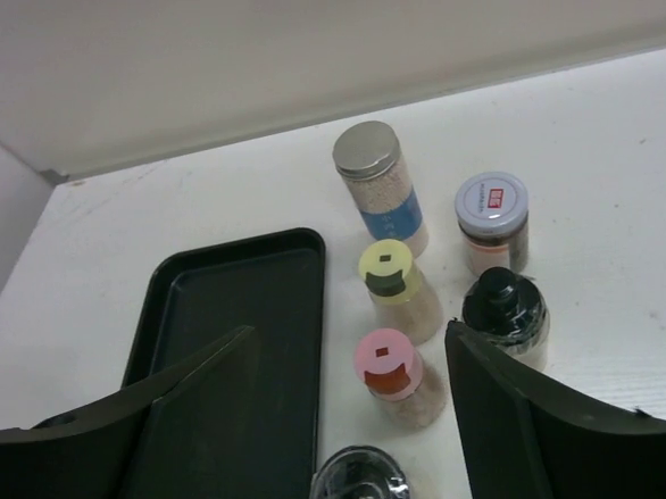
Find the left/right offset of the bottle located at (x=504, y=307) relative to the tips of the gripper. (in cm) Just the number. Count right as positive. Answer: 10.1
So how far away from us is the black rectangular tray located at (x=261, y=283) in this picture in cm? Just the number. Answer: 53.8
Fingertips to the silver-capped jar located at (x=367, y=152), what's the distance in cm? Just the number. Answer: 26.1
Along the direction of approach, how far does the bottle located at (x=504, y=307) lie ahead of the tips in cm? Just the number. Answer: 9.9
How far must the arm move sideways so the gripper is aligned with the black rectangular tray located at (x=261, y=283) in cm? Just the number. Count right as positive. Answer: -11.8
